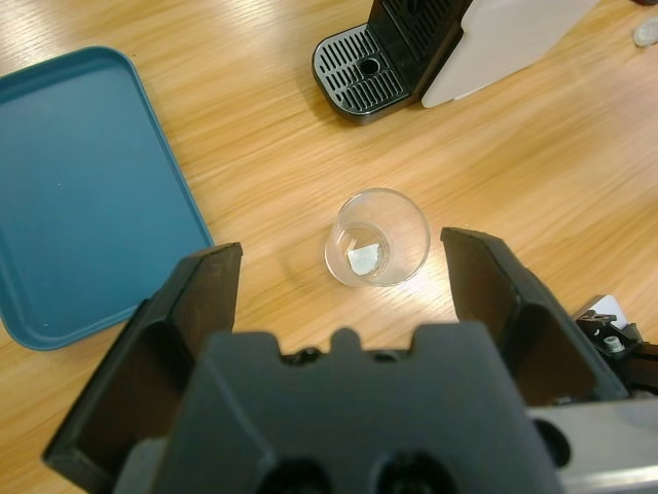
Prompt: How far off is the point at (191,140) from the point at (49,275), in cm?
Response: Roughly 16.6 centimetres.

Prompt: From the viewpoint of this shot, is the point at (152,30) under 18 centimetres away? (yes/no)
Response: No

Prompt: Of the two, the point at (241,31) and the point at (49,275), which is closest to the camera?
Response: The point at (49,275).

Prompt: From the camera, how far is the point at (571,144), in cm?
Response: Around 35.5 centimetres.

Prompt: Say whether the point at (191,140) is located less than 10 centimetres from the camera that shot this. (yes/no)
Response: No

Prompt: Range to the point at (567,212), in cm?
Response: About 34.3 centimetres.

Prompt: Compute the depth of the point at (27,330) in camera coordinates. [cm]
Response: About 24.3 centimetres from the camera.

